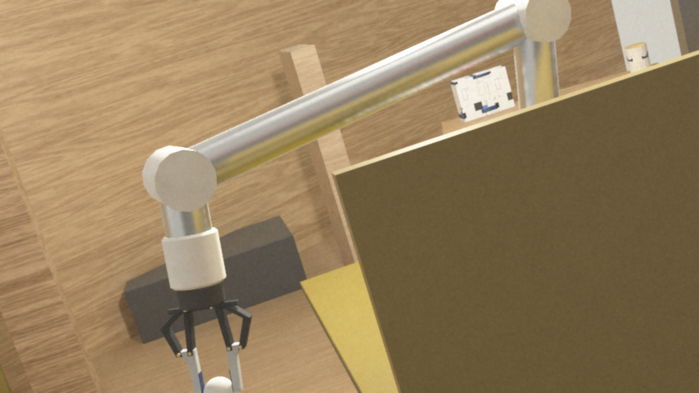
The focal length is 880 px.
[request] Estimate depth: point <537, 27>. A rough figure will do. Don't use digits.
[reply] One thousand two hundred eleven millimetres
[request] Which is at a greater distance from the camera, point <523, 50> or point <696, 379>?
[reply] Point <523, 50>
[request] From this vantage point, how far off is point <189, 341>? A rough figure will do. Don't use digits.
[reply] One thousand one hundred fourteen millimetres
[request] Less than 3000 millimetres from the camera: is that where point <189, 255> is?
[reply] Yes
[request] How far is point <168, 341> from me, looking through this camera? A rough figure will do. Don't use digits.
[reply] One thousand one hundred nineteen millimetres
